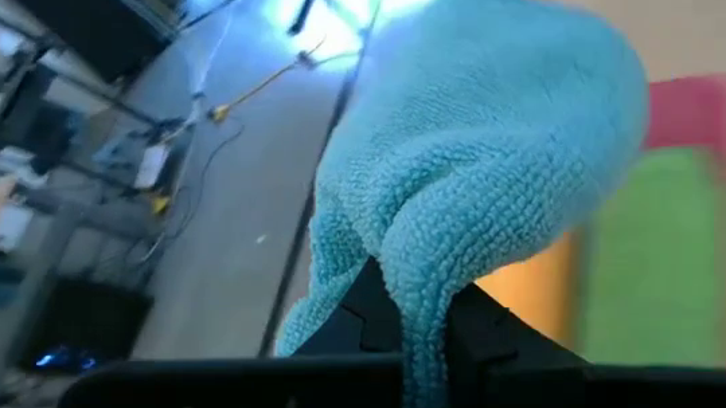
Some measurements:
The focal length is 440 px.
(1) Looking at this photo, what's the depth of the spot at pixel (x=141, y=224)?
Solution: around 9 ft
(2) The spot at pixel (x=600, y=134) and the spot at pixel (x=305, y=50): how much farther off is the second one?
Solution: around 8 ft
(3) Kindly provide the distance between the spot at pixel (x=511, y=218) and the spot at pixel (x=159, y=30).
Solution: around 15 ft
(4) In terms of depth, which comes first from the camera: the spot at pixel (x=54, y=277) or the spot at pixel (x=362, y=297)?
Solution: the spot at pixel (x=362, y=297)
